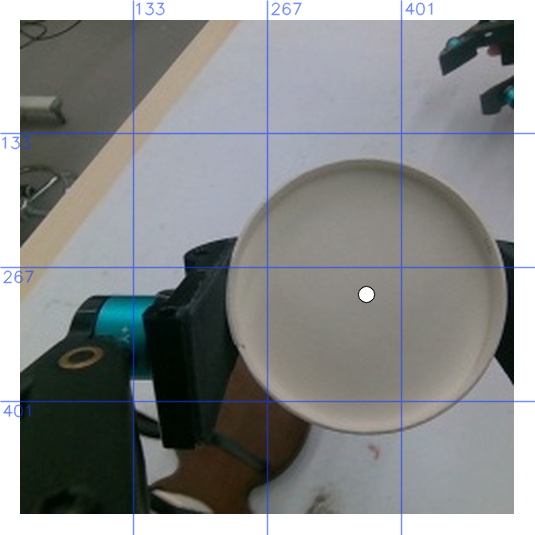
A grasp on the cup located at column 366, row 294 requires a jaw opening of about 5.4 cm.
